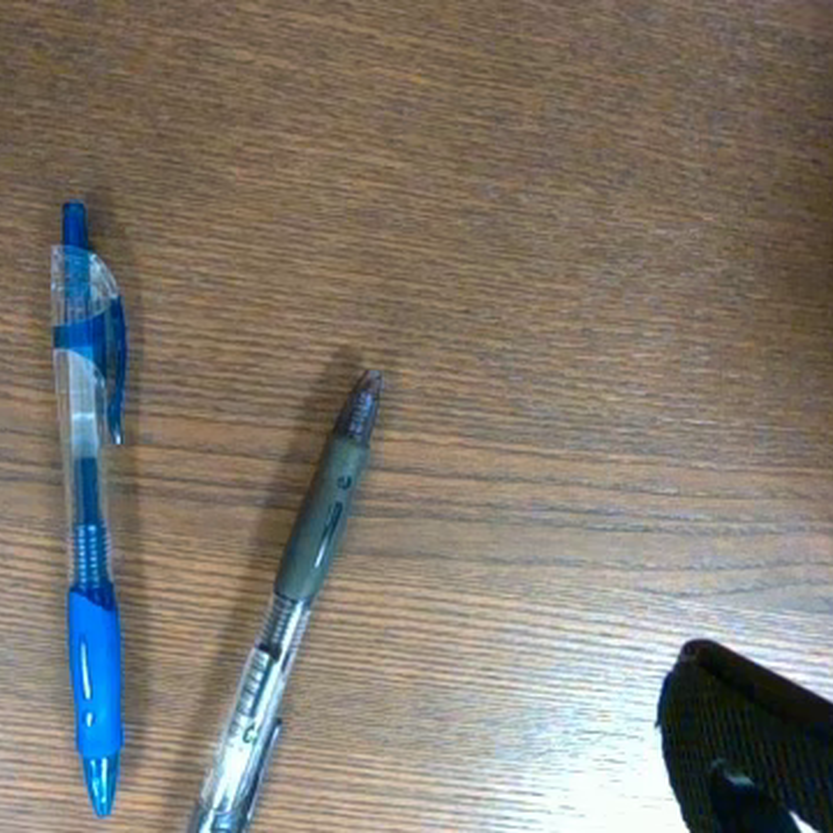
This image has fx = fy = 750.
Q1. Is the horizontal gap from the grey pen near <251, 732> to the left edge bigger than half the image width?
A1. no

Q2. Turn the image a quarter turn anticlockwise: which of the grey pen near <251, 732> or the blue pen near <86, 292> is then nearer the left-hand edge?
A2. the blue pen

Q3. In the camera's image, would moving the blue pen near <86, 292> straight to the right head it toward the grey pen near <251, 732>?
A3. yes

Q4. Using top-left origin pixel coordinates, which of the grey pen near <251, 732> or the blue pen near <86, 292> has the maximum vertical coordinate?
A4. the grey pen

